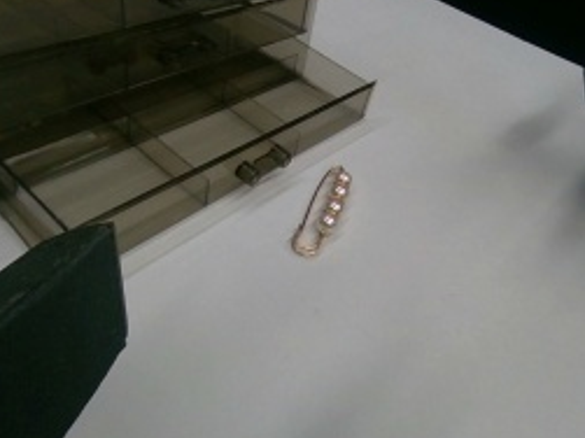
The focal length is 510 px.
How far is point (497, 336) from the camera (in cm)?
24.7
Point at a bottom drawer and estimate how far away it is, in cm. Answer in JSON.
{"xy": [129, 161], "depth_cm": 27.9}
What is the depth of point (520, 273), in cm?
28.2
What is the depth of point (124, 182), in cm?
26.8
